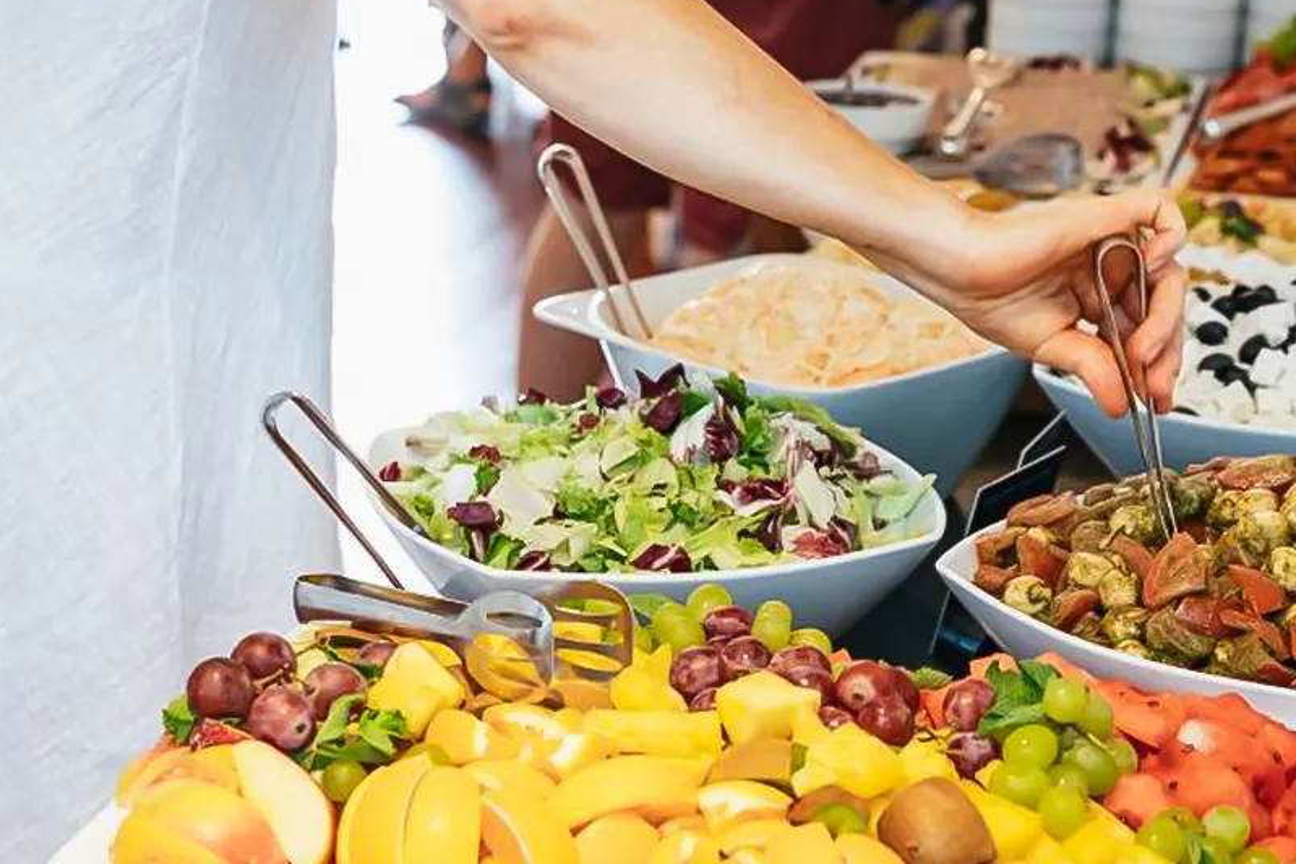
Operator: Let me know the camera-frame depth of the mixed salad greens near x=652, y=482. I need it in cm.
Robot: ~170.0 cm
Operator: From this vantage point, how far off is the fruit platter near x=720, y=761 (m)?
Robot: ~1.399 m
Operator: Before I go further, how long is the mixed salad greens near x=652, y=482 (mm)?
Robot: ~264 mm
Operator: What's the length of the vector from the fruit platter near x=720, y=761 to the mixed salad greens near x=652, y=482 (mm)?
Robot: ~317 mm
